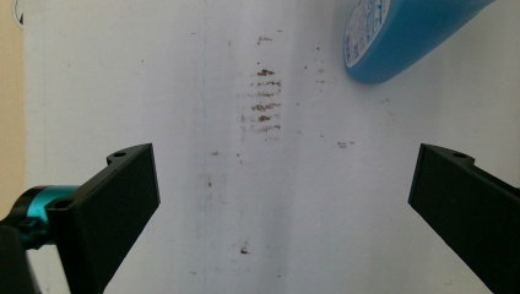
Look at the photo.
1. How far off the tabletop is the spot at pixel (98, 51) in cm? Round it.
0
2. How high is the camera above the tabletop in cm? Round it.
26
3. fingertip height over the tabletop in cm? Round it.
15
